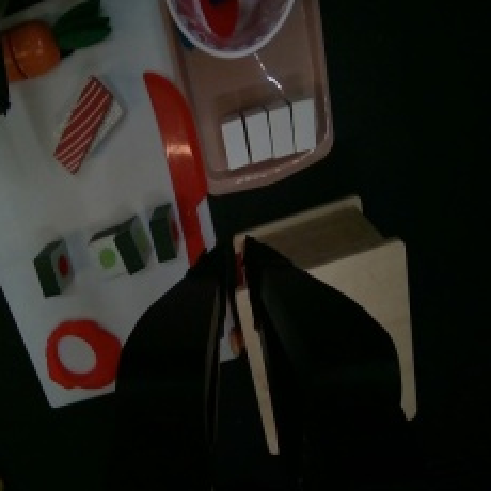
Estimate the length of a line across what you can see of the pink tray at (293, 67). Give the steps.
True size ~ 14.6 cm
Edge pixels: (178, 72), (322, 39)
Apparent size = sqrt((322 - 178)**2 + (72 - 39)**2) = 148 px
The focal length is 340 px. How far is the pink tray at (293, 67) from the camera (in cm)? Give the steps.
Depth = focal length * true size / apparent size = 340 * 14.6 / 148 = 33.5 cm
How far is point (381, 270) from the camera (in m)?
0.286
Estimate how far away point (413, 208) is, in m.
0.387
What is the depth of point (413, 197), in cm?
38.4
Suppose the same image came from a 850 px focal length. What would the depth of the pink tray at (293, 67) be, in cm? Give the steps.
Depth = focal length * true size / apparent size = 850 * 14.6 / 148 = 83.9 cm
